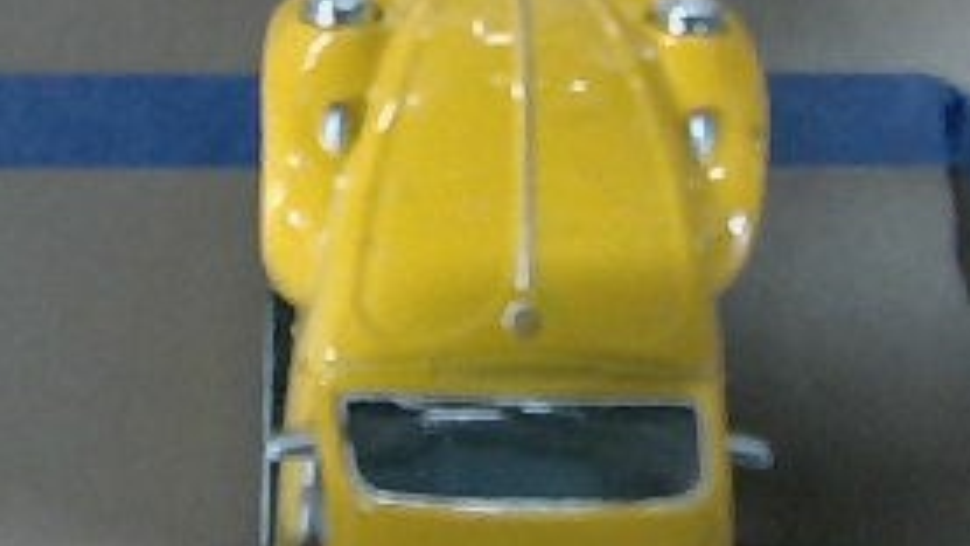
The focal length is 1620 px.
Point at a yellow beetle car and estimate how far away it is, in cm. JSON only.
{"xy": [513, 138], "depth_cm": 14.4}
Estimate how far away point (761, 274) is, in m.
0.177
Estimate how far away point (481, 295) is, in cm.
14.1
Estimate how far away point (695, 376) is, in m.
0.141
